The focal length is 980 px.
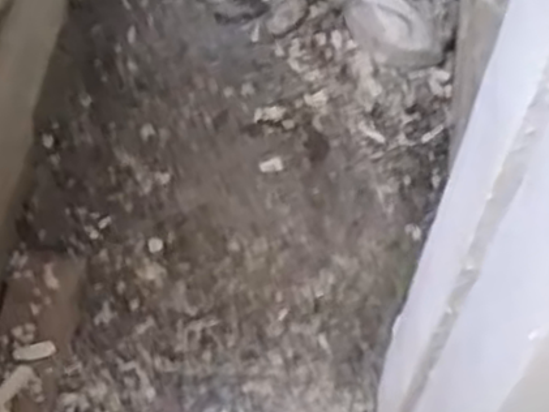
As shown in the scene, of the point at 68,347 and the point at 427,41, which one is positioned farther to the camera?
the point at 427,41

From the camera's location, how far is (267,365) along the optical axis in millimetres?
939

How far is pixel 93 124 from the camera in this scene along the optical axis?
1098 millimetres

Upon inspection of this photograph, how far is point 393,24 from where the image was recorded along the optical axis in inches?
42.35

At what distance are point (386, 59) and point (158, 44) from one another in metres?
0.263

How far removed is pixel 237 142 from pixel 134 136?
11.6 cm

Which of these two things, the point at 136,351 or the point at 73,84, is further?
the point at 73,84

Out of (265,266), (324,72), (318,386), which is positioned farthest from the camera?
(324,72)

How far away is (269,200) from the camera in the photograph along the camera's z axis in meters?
1.050

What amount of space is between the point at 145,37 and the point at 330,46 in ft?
0.695

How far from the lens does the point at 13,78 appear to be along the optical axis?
967 mm

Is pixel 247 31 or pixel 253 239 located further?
pixel 247 31

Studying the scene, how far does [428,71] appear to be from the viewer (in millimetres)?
1073

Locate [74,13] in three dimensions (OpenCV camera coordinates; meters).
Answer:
(-0.220, -0.212, 1.095)

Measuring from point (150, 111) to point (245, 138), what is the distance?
0.115m

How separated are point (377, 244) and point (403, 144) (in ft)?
0.413

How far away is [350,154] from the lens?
1.091 meters

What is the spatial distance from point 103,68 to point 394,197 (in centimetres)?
35.9

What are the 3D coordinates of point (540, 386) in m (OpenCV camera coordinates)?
(0.094, 0.064, 0.344)

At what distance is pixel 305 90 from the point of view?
3.636 feet

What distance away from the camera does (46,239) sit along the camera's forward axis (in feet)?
3.381

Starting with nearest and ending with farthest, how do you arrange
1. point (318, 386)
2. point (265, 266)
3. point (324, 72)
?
1. point (318, 386)
2. point (265, 266)
3. point (324, 72)

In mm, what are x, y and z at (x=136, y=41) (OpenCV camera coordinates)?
(-157, -188, 1128)
